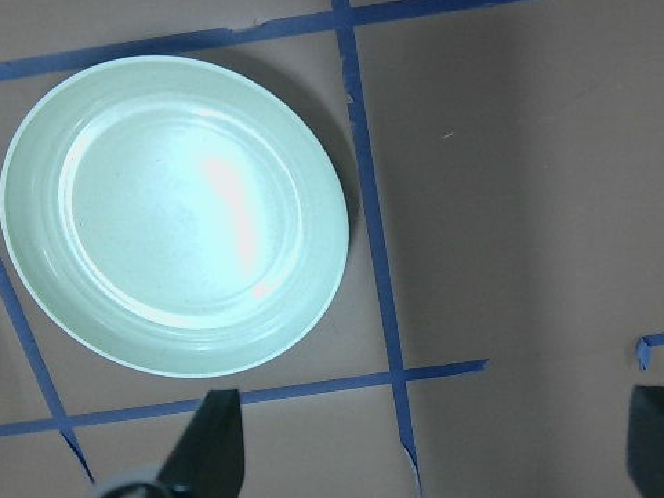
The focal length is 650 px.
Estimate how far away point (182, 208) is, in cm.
38.6
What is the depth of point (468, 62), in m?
0.363
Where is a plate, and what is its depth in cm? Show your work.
Location: (173, 207)
Opposite edges: (0, 216), (347, 216)
Span in the image = 347 − 0 = 347 px
True span ≈ 19.6 cm
Distance from the camera = focal length × true span ÷ span in the image = 650 × 19.6 ÷ 347 = 36.7 cm
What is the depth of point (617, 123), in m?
0.379
